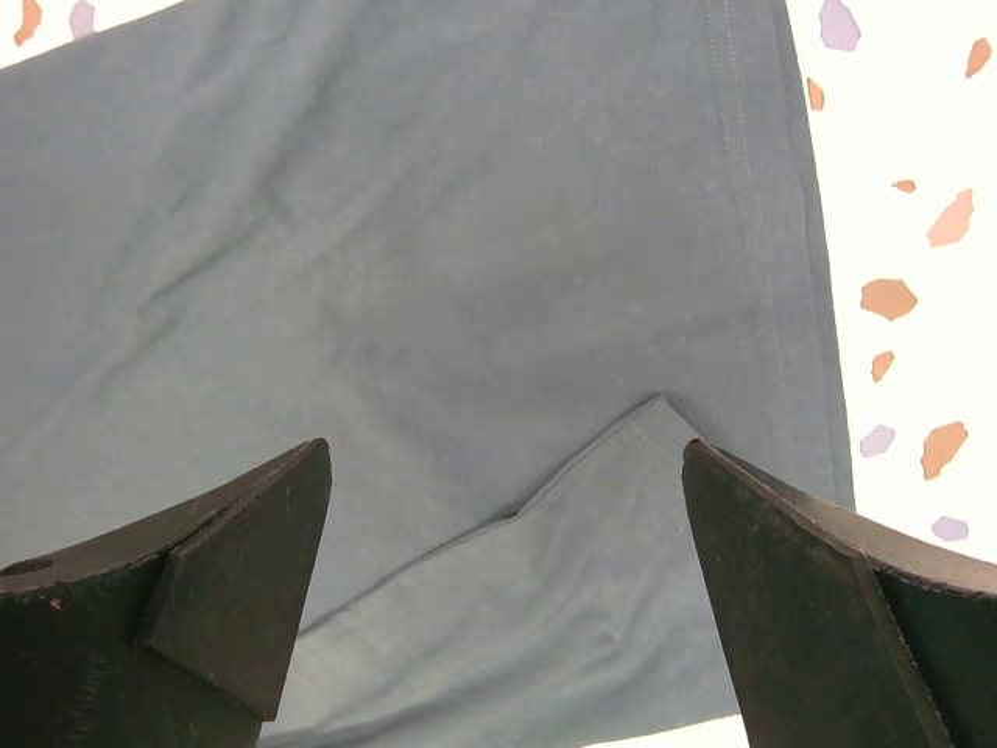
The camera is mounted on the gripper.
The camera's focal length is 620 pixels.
Operator: How far into the scene is the cloth at (438, 234), counting from the camera?
Robot: 23.9 centimetres
Operator: Lateral shift needed to align the end effector with the cloth at (438, 234)?
Robot: left: 2.7 centimetres
